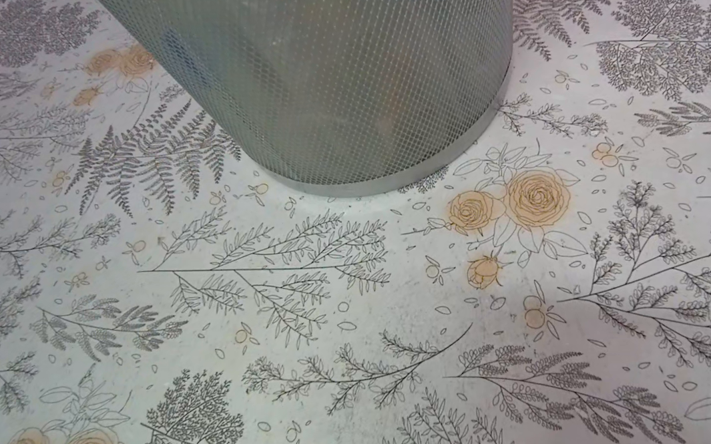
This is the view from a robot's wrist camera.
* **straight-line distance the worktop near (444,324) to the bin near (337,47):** 5.6 inches
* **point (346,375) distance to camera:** 9.8 inches
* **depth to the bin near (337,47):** 7.6 inches
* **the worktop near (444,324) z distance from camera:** 9.6 inches
